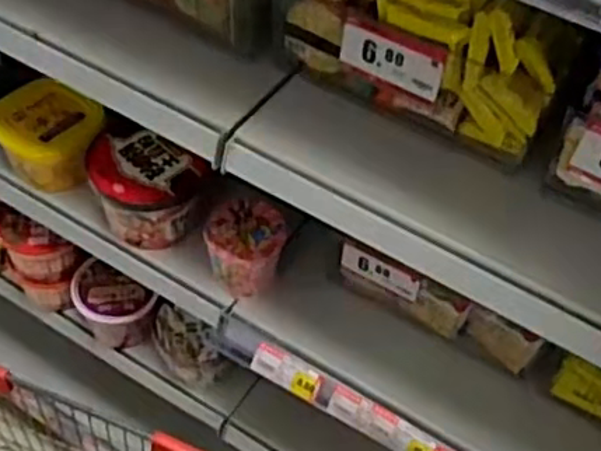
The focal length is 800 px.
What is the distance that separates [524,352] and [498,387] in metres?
0.062

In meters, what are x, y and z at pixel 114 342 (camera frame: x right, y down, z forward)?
(-0.295, 0.185, 1.265)

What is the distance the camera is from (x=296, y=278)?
99.6cm

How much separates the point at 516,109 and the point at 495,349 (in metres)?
0.336

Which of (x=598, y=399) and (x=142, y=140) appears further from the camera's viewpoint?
(x=142, y=140)

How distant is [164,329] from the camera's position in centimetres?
118.1

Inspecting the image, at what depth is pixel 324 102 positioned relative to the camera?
79.3 centimetres

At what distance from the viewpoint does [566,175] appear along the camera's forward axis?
70.1 cm

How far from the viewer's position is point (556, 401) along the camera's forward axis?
91.9 cm

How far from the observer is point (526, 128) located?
0.702 meters

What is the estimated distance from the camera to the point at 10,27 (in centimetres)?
80.9

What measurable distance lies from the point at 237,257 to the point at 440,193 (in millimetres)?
262

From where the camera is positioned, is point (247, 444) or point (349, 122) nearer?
point (349, 122)

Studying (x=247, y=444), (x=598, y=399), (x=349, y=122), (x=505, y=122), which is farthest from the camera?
(x=247, y=444)

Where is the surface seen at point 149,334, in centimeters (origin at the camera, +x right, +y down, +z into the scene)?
(-23.6, 16.9, 124.8)

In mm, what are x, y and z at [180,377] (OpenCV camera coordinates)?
(-181, 228, 1200)

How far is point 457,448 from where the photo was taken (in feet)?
2.918

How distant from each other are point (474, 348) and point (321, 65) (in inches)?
15.45

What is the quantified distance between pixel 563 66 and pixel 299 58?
0.842 feet

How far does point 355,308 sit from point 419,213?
0.263m

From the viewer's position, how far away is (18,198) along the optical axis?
1.095m

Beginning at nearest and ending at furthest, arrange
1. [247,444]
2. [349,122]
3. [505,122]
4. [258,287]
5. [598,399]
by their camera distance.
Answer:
[505,122], [349,122], [598,399], [258,287], [247,444]

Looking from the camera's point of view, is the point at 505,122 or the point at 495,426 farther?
the point at 495,426
